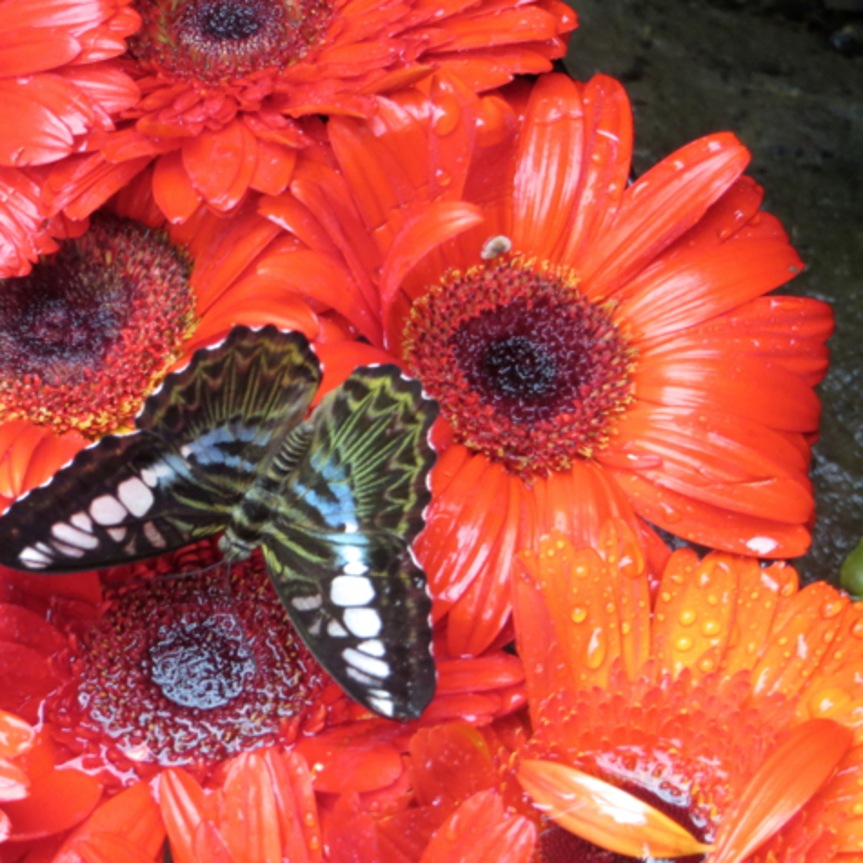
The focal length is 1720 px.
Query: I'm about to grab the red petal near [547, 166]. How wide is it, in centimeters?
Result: I'd estimate 1.0 centimeters.
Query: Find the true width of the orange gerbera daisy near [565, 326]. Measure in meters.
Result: My estimate is 0.101 meters.
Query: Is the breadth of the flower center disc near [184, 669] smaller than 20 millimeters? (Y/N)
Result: N.
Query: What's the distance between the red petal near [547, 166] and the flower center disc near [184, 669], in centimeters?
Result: Roughly 9.9 centimeters in a straight line.
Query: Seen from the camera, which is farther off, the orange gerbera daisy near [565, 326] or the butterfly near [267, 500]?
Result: The orange gerbera daisy is the more distant one.
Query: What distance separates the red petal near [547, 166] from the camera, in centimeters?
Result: I'd estimate 27.8 centimeters.
